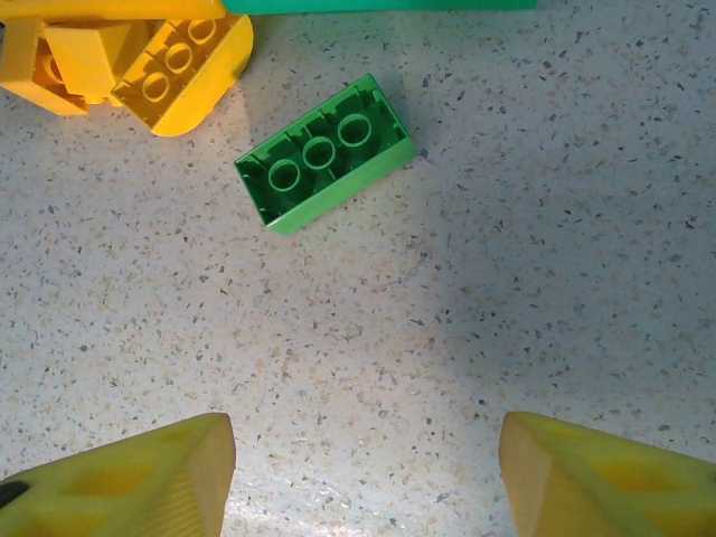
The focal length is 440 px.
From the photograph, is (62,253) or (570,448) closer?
(570,448)

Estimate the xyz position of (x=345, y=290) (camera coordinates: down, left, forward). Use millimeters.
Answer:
(7, 6, 181)

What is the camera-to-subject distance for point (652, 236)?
6.16 inches

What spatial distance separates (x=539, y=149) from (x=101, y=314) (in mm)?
208

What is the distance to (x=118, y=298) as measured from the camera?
0.676 feet

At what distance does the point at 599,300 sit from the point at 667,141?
0.064 meters

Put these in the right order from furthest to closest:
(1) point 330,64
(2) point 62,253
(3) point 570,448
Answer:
(2) point 62,253, (1) point 330,64, (3) point 570,448

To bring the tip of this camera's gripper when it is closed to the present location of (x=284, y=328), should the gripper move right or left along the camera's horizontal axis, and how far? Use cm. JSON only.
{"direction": "left", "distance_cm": 3.3}

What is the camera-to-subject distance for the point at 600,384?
155 millimetres

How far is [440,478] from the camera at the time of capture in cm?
16.3

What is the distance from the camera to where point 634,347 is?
15.4 cm

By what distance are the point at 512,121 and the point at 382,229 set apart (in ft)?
0.221

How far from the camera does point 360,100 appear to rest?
17.1 centimetres

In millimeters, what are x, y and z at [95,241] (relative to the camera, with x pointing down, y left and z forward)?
(-16, 130, 213)

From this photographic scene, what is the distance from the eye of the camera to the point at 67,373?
0.208 meters

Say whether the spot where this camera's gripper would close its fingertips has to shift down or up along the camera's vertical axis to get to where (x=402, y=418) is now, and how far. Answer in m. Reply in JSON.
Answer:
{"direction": "down", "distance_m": 0.022}

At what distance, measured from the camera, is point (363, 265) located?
7.10 inches

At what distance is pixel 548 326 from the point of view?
6.34 inches

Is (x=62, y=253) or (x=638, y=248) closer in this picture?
(x=638, y=248)

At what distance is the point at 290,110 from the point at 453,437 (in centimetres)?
15.4

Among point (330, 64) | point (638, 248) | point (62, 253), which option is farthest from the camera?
point (62, 253)

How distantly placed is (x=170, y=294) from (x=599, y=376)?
0.180 meters

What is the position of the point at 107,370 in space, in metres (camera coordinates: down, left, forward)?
(0.046, 0.117, 0.203)

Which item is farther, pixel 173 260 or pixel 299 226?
pixel 173 260

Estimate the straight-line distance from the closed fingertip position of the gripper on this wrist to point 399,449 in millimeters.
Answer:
83

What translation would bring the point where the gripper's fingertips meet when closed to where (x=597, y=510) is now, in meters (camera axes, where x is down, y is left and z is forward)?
(-0.003, -0.030, -0.036)

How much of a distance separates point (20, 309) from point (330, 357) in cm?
16.5
